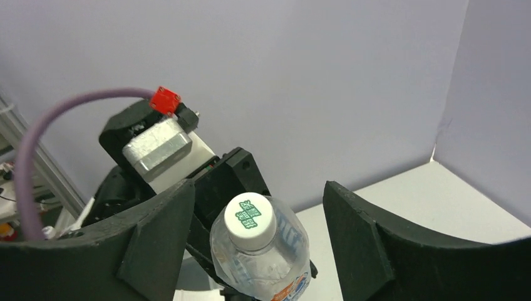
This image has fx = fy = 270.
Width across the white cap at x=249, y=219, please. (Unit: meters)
0.028 m, roughly.
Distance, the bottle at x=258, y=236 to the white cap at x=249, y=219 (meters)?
They're about 0.011 m apart.
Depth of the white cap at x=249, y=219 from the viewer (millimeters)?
Looks like 157 mm.
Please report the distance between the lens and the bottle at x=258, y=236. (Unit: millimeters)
Depth: 153 mm.
